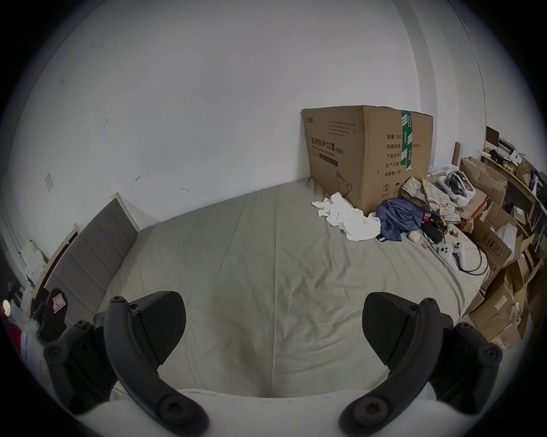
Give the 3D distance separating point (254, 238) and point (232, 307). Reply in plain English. Straight line: 335 mm.
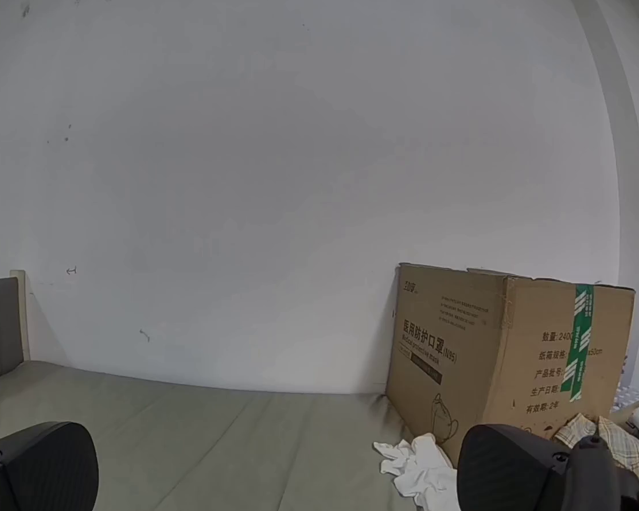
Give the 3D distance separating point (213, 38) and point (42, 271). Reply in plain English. Straight line: 1189 mm.
